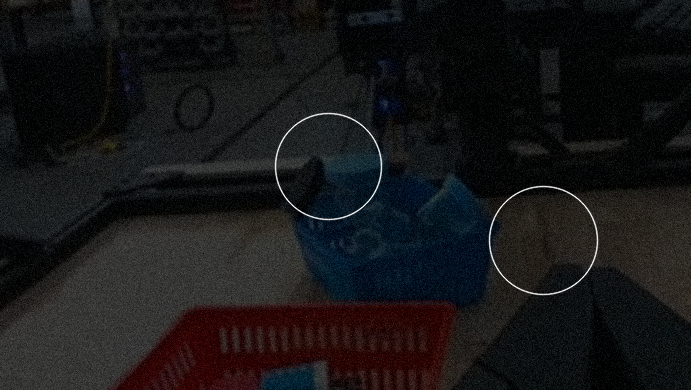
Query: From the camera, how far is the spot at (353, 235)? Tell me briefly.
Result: Depth: 58.1 cm.
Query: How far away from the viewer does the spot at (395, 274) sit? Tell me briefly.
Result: Depth: 54.2 cm.
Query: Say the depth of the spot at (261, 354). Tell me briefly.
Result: Looks like 50.3 cm.
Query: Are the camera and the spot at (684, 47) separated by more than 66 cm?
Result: yep
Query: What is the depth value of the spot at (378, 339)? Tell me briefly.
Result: I'd estimate 47.8 cm.
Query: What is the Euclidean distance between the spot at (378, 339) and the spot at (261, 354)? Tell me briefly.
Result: 7.4 cm
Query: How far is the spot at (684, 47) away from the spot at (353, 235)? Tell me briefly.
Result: Close to 65.3 cm.
